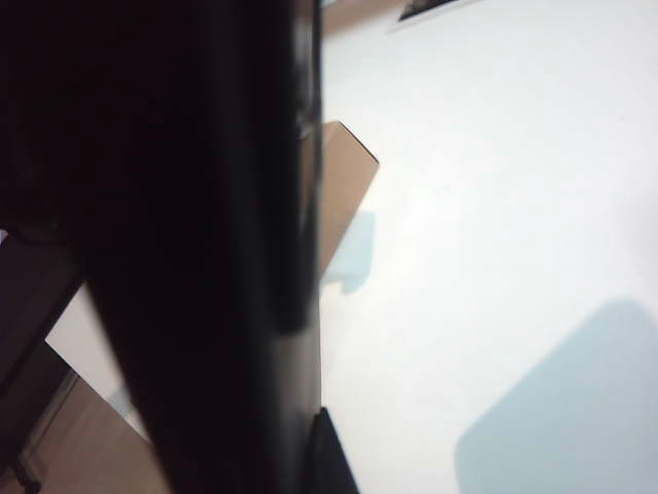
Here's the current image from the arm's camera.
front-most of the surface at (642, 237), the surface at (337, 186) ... surface at (642, 237)
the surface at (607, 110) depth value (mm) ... 327
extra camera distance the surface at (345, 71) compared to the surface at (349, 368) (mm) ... 299
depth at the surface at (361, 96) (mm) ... 579
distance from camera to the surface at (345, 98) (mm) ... 603
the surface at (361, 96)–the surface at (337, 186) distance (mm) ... 204
